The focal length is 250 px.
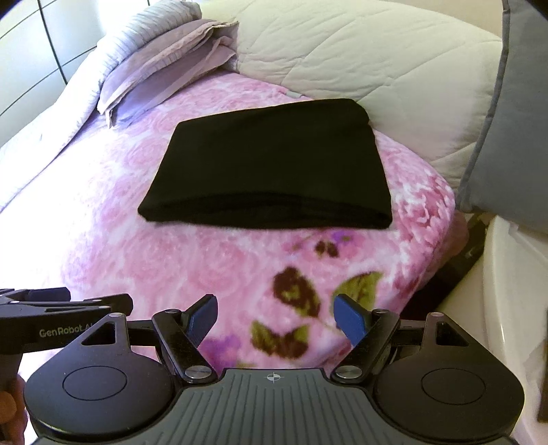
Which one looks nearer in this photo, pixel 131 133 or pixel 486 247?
pixel 486 247

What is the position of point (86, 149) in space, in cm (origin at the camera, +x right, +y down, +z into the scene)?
(-54.0, -26.2, 58.1)

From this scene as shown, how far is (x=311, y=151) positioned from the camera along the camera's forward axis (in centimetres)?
34.3

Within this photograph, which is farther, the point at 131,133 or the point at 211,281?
the point at 131,133

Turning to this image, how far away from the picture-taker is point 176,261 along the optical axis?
31.7 cm

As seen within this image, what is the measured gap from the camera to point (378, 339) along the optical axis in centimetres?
7.2

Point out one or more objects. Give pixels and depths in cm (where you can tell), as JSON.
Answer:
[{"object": "cream quilted duvet", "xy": [376, 58], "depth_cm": 34.1}, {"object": "grey pillow", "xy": [513, 137]}]

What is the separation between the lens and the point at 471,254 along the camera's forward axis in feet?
1.227

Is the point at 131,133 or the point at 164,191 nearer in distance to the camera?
the point at 164,191

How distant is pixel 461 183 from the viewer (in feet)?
1.004

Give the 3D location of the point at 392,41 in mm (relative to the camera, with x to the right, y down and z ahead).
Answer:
(213, -339, 303)

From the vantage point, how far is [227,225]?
33.3 cm

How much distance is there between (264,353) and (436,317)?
0.188 metres

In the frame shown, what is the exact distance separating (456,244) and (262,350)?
45.9cm

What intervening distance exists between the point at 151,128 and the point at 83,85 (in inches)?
12.49

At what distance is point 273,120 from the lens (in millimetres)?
392

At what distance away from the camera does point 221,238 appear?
0.328m

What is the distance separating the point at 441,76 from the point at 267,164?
320mm
